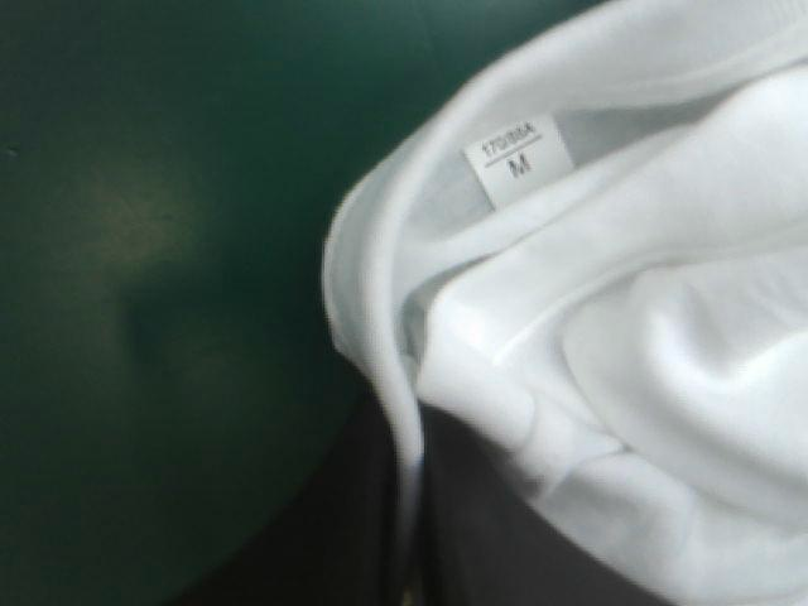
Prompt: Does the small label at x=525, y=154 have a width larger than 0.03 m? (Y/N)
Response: N

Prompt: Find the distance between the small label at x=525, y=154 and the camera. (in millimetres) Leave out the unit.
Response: 102

